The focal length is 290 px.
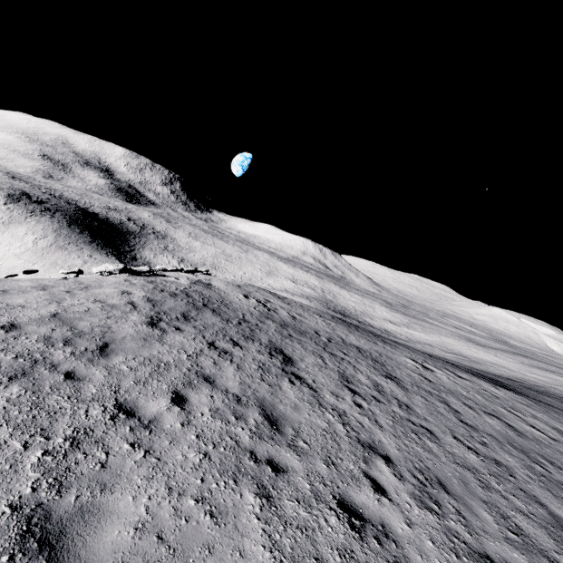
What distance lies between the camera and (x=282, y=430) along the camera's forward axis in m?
6.07

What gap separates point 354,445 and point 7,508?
228 inches

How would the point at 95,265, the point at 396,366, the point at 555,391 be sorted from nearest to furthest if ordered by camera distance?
the point at 396,366, the point at 555,391, the point at 95,265

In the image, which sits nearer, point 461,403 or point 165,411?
point 165,411

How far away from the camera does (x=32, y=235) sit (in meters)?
57.9

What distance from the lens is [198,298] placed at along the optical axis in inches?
557

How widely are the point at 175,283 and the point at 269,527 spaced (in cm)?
1435

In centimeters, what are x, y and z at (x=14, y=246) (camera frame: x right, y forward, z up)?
(-5023, 5427, 653)

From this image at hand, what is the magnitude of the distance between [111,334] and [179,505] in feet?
16.9

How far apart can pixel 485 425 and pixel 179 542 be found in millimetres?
11547

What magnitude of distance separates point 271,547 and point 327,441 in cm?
286

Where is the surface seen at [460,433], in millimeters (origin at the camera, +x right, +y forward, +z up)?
(5595, 9109, -4789)

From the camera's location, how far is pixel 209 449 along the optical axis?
4.86 metres

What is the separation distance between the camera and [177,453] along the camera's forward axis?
178 inches

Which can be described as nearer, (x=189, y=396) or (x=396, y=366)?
(x=189, y=396)

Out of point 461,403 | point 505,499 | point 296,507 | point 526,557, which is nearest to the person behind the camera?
point 296,507

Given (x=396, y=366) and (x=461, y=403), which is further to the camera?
(x=396, y=366)

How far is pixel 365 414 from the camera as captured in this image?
8.12 meters

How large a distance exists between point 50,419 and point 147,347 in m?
3.22

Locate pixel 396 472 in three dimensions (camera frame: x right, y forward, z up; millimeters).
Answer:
(2385, 6017, -3974)

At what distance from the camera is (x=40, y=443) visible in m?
3.90

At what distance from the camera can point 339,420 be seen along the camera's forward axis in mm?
7309

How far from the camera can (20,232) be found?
57.1 metres
